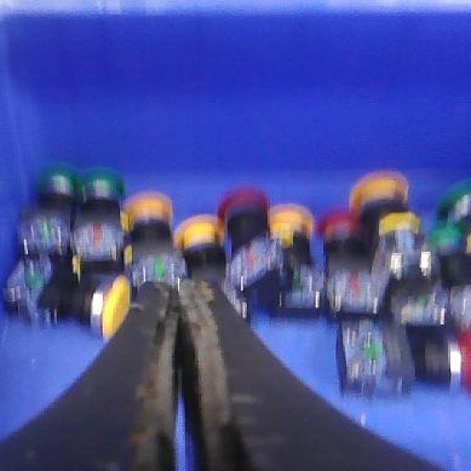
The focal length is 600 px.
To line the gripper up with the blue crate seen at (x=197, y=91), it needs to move 2.0 centimetres to the right.
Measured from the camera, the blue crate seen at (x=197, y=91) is 42.3 centimetres away.
